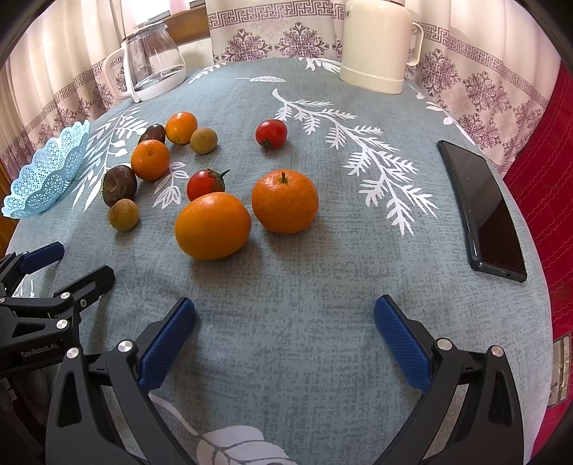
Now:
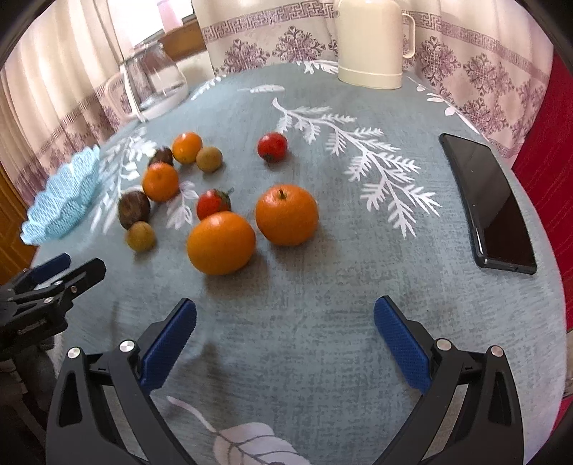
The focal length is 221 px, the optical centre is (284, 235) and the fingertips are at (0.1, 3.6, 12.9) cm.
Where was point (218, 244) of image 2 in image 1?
[211, 226]
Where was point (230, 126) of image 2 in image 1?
[227, 111]
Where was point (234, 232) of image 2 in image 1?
[229, 214]
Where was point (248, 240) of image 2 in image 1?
[243, 223]
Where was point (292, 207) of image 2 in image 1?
[294, 192]
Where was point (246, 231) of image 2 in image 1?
[242, 214]
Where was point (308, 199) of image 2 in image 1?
[309, 186]
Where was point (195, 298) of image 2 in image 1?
[181, 286]
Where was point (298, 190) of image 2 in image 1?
[300, 176]
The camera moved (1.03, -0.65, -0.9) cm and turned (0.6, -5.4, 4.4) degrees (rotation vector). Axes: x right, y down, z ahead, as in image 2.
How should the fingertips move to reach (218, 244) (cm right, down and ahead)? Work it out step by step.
In image 1: (211, 226)
Lens distortion: small
Without the rotation = (211, 226) rotated by (-0.6, 5.4, -4.4) degrees = (233, 233)
Disparity in x = 233 − 218 = 15 px
Pixels from centre = 233 − 284 = -51 px
Depth = (focal length × move right − pixels from centre × move ahead) ÷ disparity = (221 × 1.03 − (-51) × (-0.9)) ÷ 15 = (227.63 − 45.9) ÷ 15 = 181.73 ÷ 15 = 12.1 cm
Right of the camera = (x − centre x) × depth ÷ focal length = (218 − 284) × 12.1 ÷ 221 = -3.6 cm
Down from the camera = (y − centre y) × depth ÷ focal length = (244 − 235) × 12.1 ÷ 221 = 0.5 cm
Offset = (right, down, depth) − fingertips = (-3.6, 0.5, 12.1) − (0.1, 3.6, 12.9) = (-3.7, -3.1, -0.8) cm
Between the fingers? no
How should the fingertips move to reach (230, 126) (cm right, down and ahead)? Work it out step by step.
In image 1: (227, 111)
Lens distortion: too large to triangulate
Depth ≈ 26.5 cm
Right of the camera ≈ -7.2 cm
Down from the camera ≈ -14.8 cm
Offset = (right, down, depth) − fingertips = (-7.2, -14.8, 26.5) − (0.1, 3.6, 12.9) = (-7.3, -18.4, 13.6) cm
Between the fingers? no
